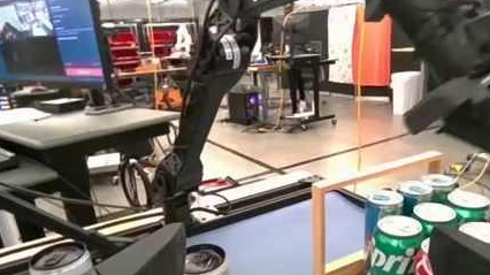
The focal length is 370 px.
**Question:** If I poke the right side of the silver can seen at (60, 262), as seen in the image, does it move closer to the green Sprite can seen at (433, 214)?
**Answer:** no

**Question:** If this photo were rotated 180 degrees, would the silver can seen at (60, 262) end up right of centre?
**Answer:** yes

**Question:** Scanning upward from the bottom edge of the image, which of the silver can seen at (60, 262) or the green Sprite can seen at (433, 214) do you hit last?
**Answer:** the green Sprite can

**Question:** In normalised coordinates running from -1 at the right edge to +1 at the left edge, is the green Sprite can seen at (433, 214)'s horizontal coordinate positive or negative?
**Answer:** negative

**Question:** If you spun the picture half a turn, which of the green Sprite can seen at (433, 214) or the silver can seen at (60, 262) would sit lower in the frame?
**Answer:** the green Sprite can

